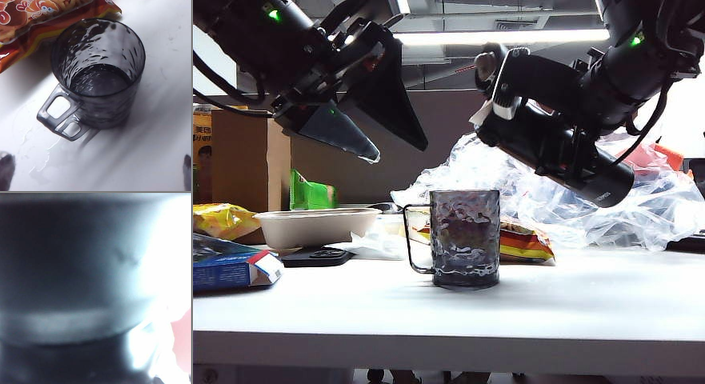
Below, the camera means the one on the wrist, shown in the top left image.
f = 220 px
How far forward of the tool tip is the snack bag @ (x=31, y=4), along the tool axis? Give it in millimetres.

184 mm.

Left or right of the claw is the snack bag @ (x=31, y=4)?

Left.

